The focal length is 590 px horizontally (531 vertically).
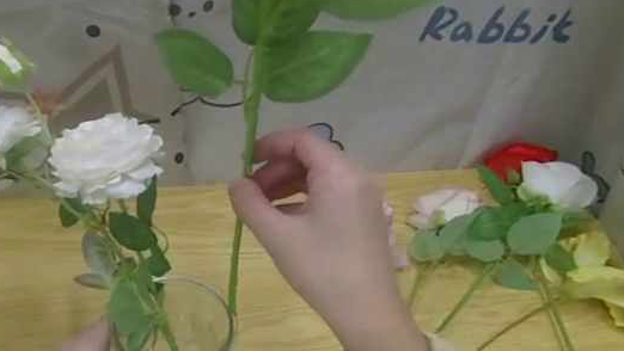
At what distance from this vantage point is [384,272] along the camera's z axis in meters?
0.302

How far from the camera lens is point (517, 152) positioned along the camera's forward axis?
0.801 meters

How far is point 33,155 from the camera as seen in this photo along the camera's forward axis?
1.329 ft

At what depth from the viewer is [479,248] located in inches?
27.74

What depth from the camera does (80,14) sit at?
546mm

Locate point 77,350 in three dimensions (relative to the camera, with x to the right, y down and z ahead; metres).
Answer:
(-0.153, 0.129, 0.365)

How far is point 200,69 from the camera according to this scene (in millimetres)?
296

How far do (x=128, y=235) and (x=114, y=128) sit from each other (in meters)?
0.087

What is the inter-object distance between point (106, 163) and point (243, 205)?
9.5cm

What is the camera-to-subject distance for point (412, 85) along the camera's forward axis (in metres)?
0.753

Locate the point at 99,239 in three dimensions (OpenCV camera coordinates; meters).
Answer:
(-0.149, 0.048, 0.405)

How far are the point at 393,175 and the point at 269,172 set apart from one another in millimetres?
510

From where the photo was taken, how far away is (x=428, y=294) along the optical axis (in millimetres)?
676

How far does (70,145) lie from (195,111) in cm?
33.0

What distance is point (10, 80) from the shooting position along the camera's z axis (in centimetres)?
36.4

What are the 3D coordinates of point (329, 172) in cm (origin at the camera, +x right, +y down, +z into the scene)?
(0.8, -0.1, 29.6)
